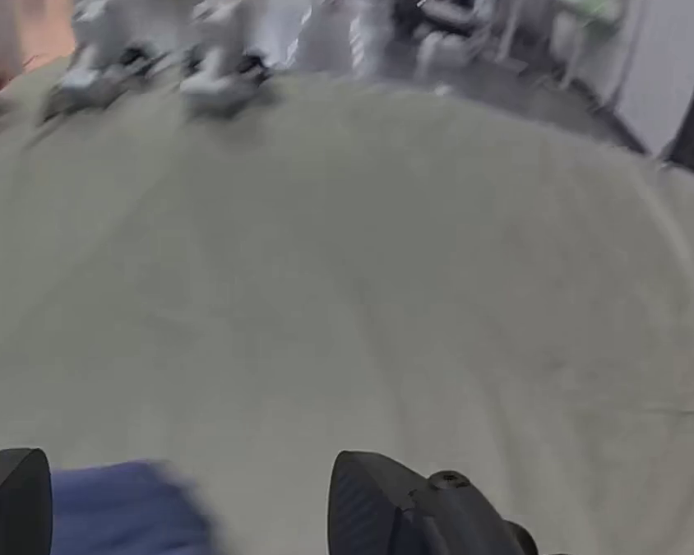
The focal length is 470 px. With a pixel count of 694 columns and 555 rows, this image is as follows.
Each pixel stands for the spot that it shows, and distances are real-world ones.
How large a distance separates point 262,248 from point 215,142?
24.7 cm

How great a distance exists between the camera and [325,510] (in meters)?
0.287

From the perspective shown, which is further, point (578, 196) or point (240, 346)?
point (578, 196)

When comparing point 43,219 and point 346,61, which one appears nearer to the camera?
point 43,219

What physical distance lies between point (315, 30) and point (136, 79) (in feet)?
10.528

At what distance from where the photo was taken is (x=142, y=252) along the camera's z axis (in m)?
0.423

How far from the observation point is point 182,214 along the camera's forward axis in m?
0.485

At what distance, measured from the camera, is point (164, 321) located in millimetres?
368

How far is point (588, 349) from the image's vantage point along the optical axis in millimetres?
474

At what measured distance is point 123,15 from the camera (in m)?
0.660

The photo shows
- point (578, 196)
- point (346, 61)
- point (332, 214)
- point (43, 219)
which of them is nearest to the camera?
point (43, 219)

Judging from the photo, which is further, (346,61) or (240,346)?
(346,61)

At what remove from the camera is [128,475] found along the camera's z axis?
0.209 m

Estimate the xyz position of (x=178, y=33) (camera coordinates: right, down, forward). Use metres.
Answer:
(-1.179, -1.882, 3.077)

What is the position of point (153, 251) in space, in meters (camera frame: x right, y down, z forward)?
(-0.188, -0.025, 0.429)

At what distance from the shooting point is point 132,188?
1.646 ft

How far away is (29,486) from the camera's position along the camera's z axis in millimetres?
84

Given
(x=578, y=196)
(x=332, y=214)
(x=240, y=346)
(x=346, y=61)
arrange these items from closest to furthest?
1. (x=240, y=346)
2. (x=332, y=214)
3. (x=578, y=196)
4. (x=346, y=61)

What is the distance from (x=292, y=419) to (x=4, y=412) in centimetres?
21.3

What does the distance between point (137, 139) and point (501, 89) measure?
3092 mm

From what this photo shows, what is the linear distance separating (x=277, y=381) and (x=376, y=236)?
231 mm

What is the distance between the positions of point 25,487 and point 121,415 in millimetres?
234

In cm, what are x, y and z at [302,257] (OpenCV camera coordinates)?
(-4.5, -2.0, 47.3)
